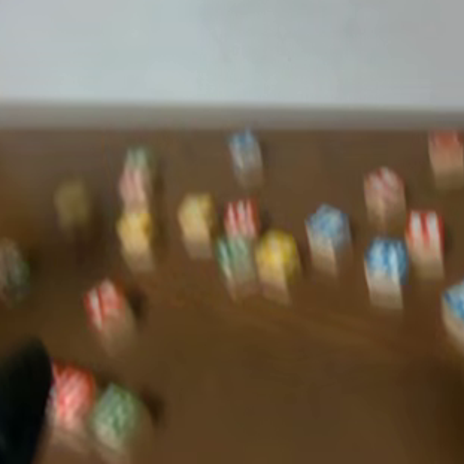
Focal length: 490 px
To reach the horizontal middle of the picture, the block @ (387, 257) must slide left.
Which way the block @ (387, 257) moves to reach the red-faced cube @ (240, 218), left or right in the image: left.
